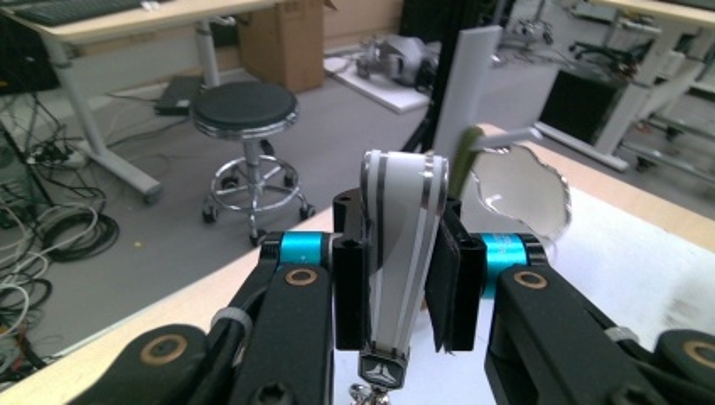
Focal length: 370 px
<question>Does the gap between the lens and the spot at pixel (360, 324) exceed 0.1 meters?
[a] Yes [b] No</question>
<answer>b</answer>
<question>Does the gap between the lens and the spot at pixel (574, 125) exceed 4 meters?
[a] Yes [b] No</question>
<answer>b</answer>
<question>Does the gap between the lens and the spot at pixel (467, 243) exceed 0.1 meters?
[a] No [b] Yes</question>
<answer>a</answer>
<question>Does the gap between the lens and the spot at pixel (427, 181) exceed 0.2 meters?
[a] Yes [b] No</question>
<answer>b</answer>
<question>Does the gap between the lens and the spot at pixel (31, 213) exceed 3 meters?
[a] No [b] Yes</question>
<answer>a</answer>
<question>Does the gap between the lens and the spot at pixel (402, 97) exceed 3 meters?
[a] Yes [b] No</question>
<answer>b</answer>
